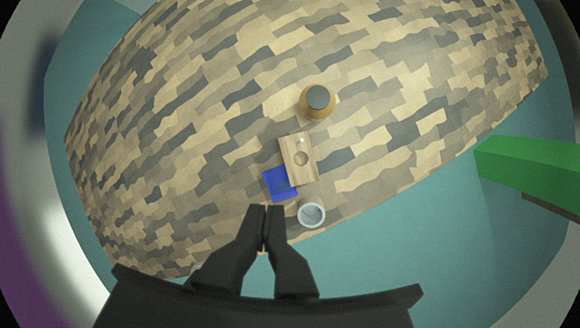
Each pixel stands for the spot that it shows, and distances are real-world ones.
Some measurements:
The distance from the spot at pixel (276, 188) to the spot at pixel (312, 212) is 8 centimetres.
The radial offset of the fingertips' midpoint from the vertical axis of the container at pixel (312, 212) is 9 centimetres.
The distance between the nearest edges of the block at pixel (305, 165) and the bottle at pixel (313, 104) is 2 centimetres.
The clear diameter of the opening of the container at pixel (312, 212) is 4 centimetres.
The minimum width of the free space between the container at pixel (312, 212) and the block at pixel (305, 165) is 4 centimetres.
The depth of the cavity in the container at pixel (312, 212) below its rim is 4 centimetres.
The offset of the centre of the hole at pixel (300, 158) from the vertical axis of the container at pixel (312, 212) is 10 centimetres.
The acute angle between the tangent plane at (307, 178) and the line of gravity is 90°.
